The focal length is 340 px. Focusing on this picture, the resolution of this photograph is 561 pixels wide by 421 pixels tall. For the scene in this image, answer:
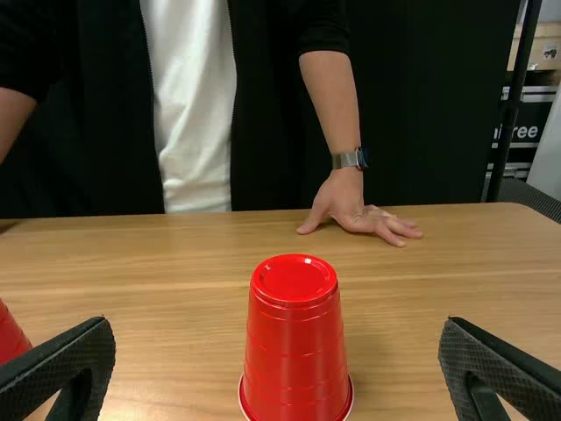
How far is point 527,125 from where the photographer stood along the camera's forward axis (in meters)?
1.793

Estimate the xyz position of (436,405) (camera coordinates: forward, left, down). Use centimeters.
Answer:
(26.9, -12.9, 15.5)

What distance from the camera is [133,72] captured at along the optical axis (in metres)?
0.574

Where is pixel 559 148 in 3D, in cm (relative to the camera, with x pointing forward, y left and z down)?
(168.9, -143.0, -31.8)

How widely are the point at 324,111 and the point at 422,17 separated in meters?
0.422

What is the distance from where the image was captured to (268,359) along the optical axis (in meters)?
0.229

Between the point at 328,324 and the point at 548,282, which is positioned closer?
the point at 328,324

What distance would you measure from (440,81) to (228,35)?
1.711ft

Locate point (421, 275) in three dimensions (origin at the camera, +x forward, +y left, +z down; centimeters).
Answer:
(43.2, -18.6, 8.1)

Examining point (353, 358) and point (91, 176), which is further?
point (91, 176)

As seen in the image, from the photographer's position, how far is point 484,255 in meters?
0.471

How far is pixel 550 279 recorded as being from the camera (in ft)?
1.360

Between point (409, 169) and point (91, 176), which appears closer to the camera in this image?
point (91, 176)

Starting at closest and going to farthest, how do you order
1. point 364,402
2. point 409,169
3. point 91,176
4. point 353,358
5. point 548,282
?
point 364,402 → point 353,358 → point 548,282 → point 91,176 → point 409,169

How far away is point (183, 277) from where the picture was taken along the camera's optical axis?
1.474 ft

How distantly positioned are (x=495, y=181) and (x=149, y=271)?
1003 mm

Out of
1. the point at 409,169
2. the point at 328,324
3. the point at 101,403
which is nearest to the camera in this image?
the point at 101,403

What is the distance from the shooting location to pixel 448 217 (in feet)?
1.923

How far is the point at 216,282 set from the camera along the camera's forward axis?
0.436m

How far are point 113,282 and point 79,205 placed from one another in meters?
0.313

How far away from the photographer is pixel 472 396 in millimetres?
80

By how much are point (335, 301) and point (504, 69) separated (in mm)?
863

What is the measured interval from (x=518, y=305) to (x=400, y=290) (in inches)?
4.95
